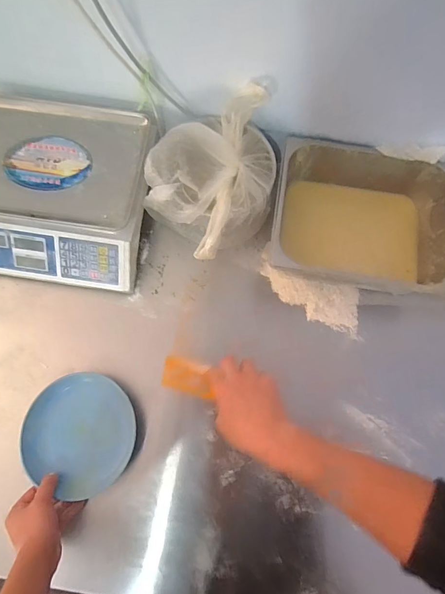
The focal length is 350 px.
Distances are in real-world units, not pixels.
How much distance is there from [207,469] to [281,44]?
744 mm

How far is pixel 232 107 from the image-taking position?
618mm

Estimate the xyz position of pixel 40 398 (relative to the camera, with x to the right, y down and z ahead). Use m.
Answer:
(-0.306, 0.170, 0.586)

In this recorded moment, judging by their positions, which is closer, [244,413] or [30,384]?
[244,413]

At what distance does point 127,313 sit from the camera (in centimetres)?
66.8

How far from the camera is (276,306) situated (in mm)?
680

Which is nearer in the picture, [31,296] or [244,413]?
[244,413]

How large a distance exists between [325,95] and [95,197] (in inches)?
17.38

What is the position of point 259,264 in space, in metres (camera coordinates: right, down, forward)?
(0.073, -0.065, 0.697)

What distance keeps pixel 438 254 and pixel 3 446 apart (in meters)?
0.854

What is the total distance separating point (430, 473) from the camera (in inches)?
23.74

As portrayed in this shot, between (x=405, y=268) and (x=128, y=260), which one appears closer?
(x=128, y=260)

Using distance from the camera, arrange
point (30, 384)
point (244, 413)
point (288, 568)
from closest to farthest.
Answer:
1. point (244, 413)
2. point (288, 568)
3. point (30, 384)

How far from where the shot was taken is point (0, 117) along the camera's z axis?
0.631 metres

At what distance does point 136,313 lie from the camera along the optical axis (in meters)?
0.669

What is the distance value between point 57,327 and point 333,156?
2.006ft

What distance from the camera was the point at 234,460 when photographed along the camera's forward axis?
60.6cm

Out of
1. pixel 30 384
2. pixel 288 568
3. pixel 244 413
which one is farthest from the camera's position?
pixel 30 384

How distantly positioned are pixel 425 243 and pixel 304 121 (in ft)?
1.088

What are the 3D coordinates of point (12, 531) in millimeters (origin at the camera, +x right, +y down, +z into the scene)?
(-320, 357, 527)

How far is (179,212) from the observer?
58.2cm

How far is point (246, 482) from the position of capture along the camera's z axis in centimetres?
59.6

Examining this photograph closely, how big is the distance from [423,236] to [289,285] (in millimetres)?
287
